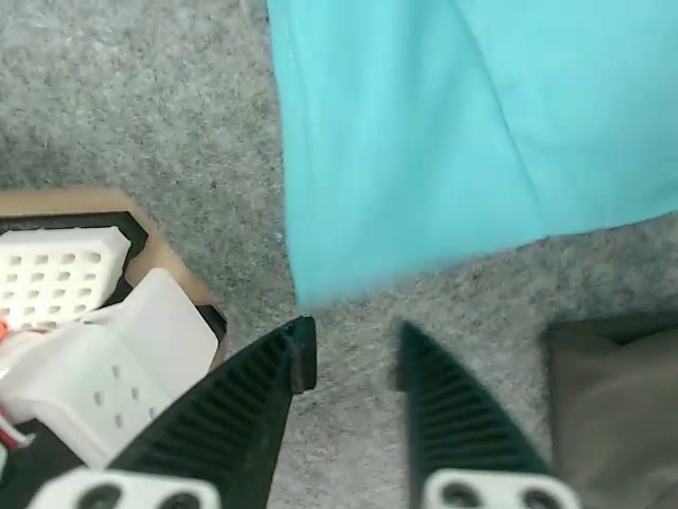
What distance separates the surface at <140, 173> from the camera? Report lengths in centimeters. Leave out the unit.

19.2

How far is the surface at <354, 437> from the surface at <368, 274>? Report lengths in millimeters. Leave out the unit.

97

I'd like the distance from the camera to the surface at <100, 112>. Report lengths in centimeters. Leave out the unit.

18.2

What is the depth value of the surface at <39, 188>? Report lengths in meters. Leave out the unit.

0.196

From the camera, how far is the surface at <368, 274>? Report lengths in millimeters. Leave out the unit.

210

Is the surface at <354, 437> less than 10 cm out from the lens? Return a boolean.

False

